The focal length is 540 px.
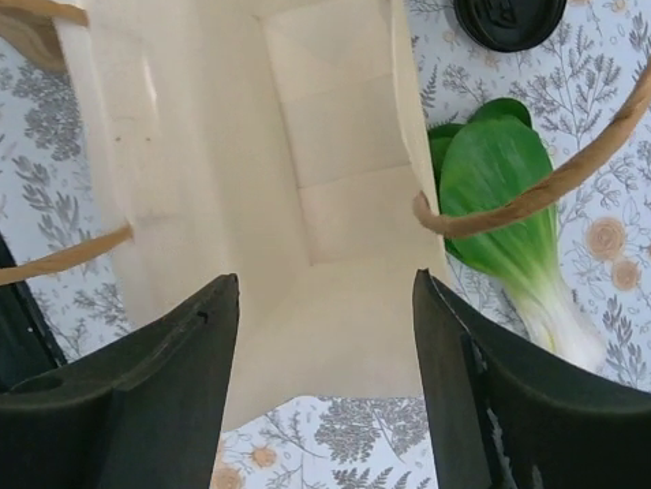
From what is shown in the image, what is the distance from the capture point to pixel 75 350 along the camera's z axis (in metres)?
0.445

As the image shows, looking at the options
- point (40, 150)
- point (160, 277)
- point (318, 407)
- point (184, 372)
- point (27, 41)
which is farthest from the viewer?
point (318, 407)

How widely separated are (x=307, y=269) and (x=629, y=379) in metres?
0.327

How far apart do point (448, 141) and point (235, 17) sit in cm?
17.8

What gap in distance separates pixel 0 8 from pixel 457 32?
0.349m

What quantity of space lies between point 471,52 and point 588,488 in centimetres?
44.3

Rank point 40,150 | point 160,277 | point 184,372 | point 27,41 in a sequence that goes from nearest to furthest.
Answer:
point 184,372
point 160,277
point 27,41
point 40,150

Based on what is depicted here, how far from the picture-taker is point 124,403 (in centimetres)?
7.0

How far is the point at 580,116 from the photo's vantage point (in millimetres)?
464

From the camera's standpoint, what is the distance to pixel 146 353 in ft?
0.298

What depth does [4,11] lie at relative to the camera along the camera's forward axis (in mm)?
368

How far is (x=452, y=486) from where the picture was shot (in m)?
0.105

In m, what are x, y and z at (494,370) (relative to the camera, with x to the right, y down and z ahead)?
(0.026, 0.019, 0.083)

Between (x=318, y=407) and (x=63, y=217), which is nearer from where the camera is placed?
(x=63, y=217)

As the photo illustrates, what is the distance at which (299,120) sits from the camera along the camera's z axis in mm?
438

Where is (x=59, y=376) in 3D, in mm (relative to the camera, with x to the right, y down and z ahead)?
(-40, 20, 81)

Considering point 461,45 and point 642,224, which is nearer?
point 461,45

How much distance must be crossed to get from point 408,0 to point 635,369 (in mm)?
397

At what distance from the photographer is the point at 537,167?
39.9 centimetres

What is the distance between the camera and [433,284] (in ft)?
0.437

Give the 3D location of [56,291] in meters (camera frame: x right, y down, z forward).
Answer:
(-0.218, 0.038, 0.436)

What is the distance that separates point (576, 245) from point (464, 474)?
0.438 m

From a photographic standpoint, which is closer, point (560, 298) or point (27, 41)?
point (27, 41)
